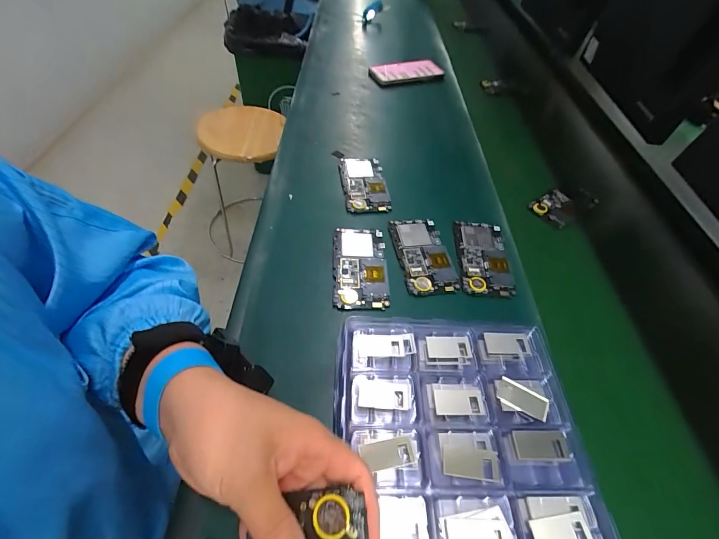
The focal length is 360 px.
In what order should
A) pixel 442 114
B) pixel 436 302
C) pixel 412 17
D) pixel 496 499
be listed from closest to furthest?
pixel 496 499
pixel 436 302
pixel 442 114
pixel 412 17

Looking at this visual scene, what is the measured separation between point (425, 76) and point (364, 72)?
138 mm

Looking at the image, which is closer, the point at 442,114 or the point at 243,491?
the point at 243,491

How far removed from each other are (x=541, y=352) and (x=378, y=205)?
0.957ft

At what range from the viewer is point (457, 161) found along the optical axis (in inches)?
23.56

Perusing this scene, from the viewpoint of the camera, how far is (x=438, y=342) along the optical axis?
0.357 meters

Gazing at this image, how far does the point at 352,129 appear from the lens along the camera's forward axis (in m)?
0.660

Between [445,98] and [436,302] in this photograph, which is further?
[445,98]

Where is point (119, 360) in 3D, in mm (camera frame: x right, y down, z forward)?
(-160, 61, 239)

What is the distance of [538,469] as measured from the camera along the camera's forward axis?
296 millimetres

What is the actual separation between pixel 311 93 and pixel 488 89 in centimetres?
41.5

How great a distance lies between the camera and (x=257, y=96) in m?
1.431

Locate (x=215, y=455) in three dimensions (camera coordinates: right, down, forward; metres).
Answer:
(-0.074, 0.095, 0.184)

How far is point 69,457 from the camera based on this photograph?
0.640 ft

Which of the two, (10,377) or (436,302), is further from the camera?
(436,302)

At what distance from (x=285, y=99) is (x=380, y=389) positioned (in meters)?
1.288

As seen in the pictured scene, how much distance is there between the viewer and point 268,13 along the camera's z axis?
49.47 inches

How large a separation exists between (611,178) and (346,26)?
0.741 meters

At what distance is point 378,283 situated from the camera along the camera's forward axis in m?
0.433

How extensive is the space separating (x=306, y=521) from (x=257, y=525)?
0.030 m

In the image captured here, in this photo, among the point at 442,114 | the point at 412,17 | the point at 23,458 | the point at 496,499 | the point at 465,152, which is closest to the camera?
the point at 23,458

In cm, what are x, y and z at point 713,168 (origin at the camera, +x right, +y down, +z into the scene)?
(58.2, -16.5, 59.0)

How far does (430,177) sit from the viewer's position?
59.0 cm
